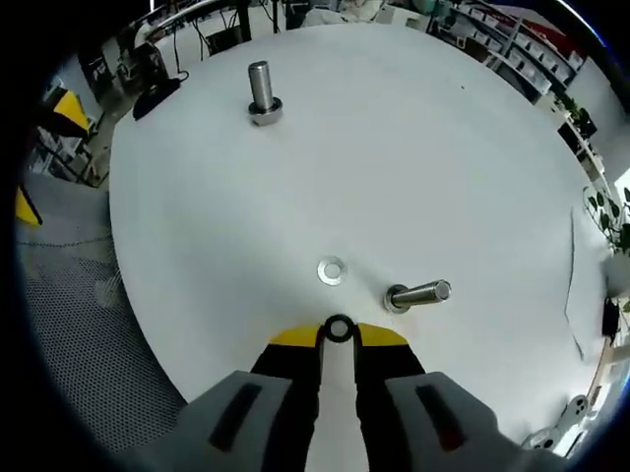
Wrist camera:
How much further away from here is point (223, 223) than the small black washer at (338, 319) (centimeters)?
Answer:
2.2
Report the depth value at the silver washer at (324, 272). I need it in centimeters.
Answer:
13.5
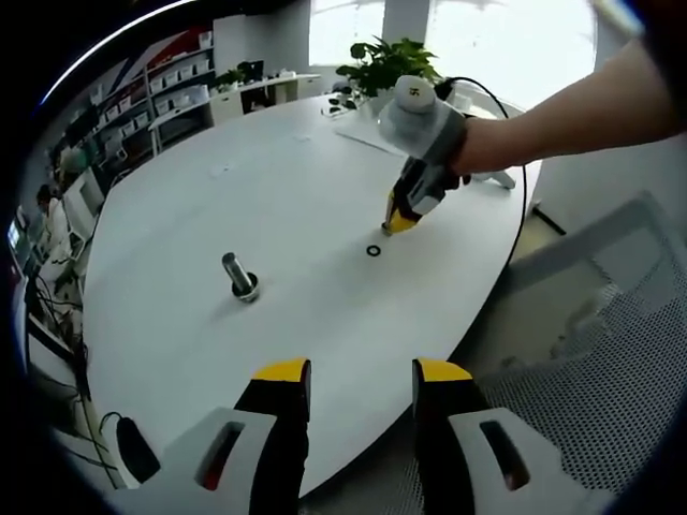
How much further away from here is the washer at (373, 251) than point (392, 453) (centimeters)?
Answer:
15.4
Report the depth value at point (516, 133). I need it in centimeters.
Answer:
15.3
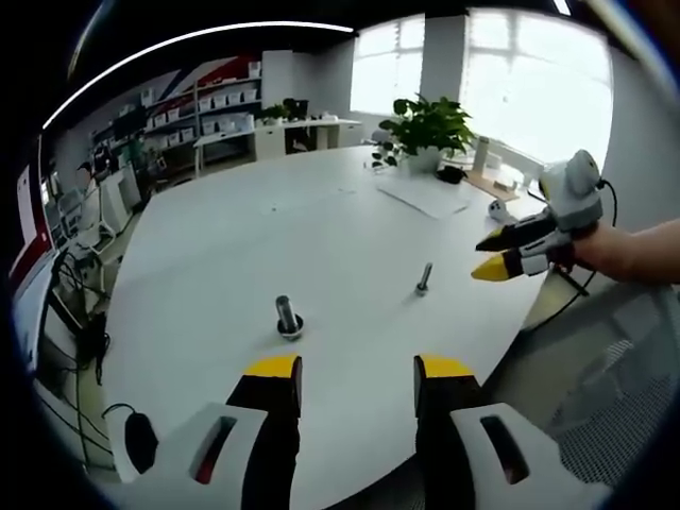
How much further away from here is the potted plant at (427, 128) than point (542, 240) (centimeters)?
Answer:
59.1
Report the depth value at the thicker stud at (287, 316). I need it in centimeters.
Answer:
25.8
